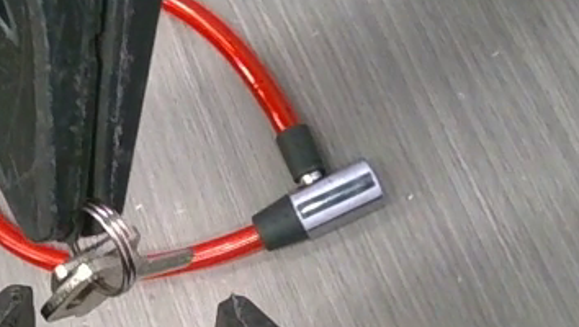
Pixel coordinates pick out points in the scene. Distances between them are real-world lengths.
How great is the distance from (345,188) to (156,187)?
3.99 inches

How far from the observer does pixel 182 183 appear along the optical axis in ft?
1.224

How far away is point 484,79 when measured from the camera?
1.203 feet

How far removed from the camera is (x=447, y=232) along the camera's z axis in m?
0.354

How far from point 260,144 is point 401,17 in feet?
0.305

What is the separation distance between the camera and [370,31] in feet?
1.240

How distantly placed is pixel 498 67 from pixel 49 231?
11.44 inches

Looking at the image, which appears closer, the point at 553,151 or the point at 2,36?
the point at 2,36

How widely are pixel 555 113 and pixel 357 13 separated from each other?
0.104 m

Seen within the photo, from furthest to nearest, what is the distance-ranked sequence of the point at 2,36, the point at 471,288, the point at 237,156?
the point at 237,156
the point at 471,288
the point at 2,36

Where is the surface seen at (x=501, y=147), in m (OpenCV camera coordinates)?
(0.096, -0.006, 0.359)

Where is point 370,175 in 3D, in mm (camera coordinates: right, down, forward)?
(35, 6, 342)

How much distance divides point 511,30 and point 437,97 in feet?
0.148

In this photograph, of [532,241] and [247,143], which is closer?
[532,241]

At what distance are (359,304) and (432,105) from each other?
0.337ft

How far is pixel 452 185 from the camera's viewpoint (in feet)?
1.175

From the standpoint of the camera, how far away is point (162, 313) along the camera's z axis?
36.0 cm

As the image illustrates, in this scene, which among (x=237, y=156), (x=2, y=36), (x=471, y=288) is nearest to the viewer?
(x=2, y=36)

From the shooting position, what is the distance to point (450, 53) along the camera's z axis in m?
0.371

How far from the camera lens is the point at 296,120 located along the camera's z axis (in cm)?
36.7

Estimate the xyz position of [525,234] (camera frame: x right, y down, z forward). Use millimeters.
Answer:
(105, 34, 350)

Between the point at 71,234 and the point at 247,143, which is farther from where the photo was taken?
the point at 247,143

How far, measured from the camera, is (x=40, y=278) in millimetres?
372
